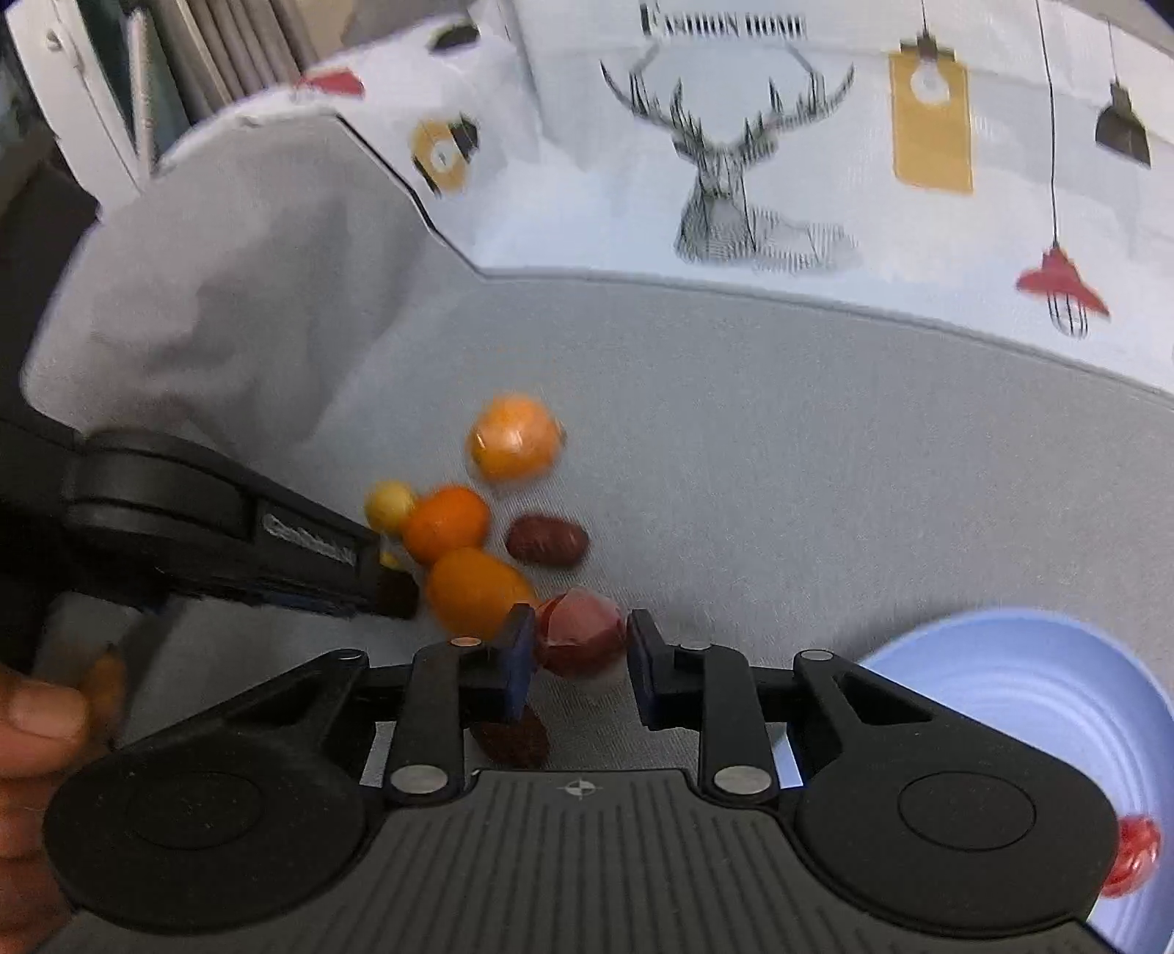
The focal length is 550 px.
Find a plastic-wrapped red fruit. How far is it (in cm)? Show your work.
Position in the image: (580, 624)
Edges: (580, 588), (580, 677)
Span in pixels = 677 − 588 = 89 px
Real span ≈ 2.4 cm
Depth = focal length × real span / span in pixels = 550 × 2.4 / 89 = 14.8 cm
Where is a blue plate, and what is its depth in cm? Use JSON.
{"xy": [1012, 650], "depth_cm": 14.2}
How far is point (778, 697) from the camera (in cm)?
8.6
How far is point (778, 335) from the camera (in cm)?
27.7
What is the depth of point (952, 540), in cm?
19.0
